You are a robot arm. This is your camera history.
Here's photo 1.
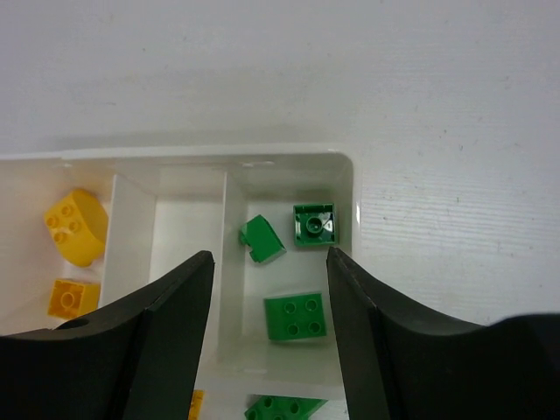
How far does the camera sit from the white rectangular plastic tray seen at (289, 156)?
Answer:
0.214 meters
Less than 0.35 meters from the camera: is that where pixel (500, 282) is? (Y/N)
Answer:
Y
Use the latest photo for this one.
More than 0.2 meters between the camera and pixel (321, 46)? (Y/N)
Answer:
Y
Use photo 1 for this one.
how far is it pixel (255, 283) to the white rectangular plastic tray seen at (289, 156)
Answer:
0.122 meters
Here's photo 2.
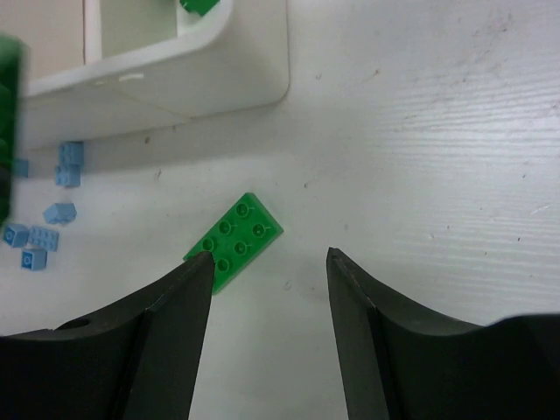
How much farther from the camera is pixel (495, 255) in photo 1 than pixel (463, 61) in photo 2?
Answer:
0.096 meters
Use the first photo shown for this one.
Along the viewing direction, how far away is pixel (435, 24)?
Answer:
0.308 meters
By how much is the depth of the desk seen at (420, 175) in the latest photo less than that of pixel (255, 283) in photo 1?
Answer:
0.110 meters
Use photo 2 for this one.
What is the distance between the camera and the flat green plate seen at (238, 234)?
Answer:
0.207 meters
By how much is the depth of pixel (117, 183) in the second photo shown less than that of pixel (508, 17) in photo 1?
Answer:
0.042 meters
